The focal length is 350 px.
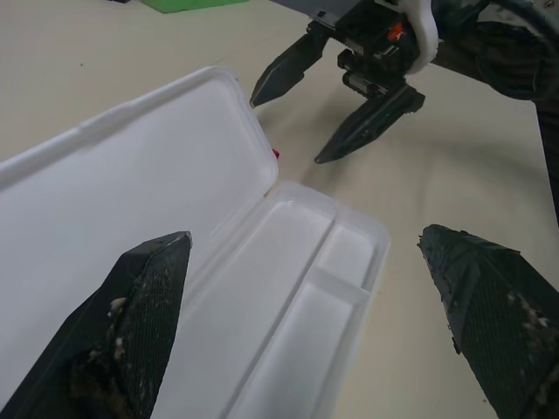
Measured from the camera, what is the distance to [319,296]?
22.1cm

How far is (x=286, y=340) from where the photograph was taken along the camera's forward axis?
0.644ft

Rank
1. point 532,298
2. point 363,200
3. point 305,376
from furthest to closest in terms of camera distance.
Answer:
point 363,200 → point 305,376 → point 532,298

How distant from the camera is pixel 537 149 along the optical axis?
0.44 m

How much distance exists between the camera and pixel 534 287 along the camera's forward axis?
0.07 m

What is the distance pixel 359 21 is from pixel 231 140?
4.47 inches

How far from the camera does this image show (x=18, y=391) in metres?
0.05

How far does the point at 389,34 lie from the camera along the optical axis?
214mm

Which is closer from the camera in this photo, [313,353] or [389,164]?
[313,353]

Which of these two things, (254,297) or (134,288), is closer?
(134,288)

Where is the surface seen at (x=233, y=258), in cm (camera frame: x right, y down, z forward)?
(-3.1, 3.2, 22.6)

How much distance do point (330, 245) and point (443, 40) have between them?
0.16 m

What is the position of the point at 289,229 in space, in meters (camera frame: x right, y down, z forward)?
(0.006, 0.014, 0.255)

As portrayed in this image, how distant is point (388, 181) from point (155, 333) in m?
0.29

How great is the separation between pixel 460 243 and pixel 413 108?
0.574 ft

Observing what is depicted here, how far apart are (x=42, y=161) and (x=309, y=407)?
0.17 m

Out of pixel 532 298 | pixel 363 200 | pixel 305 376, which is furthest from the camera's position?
pixel 363 200

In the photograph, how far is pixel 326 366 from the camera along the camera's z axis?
0.626ft

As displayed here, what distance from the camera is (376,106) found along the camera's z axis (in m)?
0.23

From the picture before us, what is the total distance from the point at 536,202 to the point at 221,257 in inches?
12.96

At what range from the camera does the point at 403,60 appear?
0.22 meters

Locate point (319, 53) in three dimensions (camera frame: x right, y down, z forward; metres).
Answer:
(0.029, -0.123, 0.272)

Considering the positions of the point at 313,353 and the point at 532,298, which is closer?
the point at 532,298
